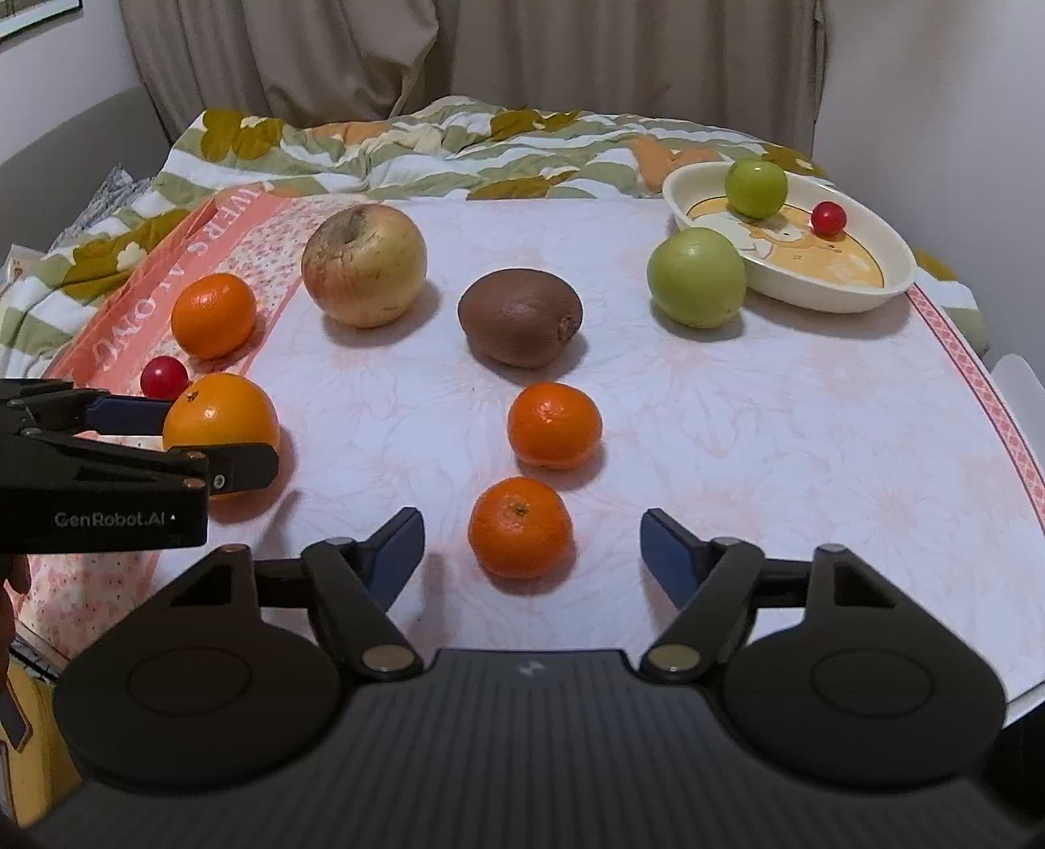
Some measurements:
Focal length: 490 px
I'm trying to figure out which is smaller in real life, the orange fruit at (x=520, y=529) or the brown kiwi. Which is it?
the orange fruit

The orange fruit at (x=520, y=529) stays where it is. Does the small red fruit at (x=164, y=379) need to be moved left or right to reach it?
right

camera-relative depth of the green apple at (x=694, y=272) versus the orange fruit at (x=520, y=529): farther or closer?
farther

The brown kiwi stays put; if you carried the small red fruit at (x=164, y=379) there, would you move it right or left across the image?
right

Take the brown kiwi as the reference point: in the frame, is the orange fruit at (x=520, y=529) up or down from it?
down

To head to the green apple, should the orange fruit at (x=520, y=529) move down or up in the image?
up

